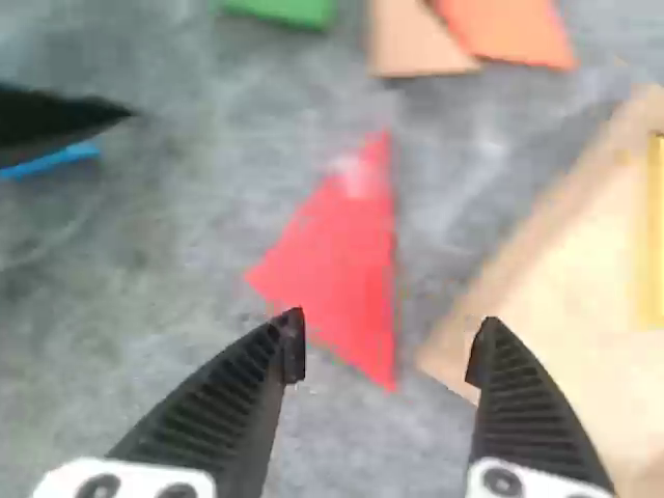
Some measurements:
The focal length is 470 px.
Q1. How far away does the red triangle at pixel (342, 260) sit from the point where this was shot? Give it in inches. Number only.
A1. 6.5

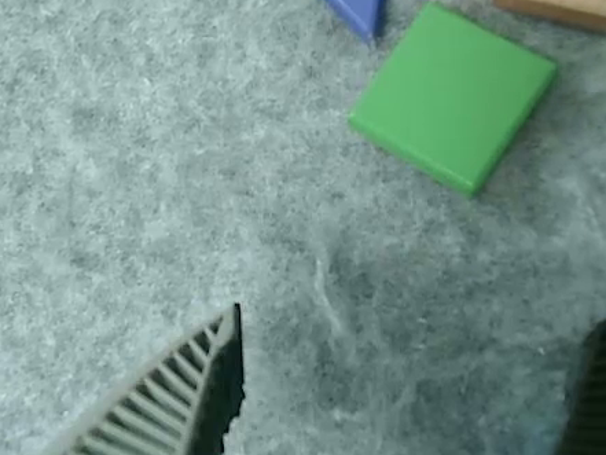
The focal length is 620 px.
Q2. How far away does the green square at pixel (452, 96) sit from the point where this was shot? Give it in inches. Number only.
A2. 5.7

